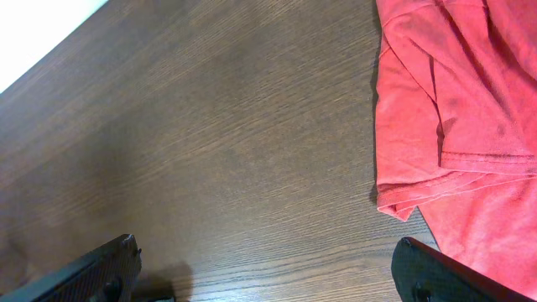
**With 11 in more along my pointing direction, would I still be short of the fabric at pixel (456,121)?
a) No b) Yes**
a)

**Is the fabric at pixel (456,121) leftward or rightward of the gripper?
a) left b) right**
b)

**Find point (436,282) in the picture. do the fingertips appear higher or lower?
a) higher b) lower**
a)

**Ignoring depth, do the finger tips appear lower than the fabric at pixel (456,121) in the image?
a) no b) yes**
b)

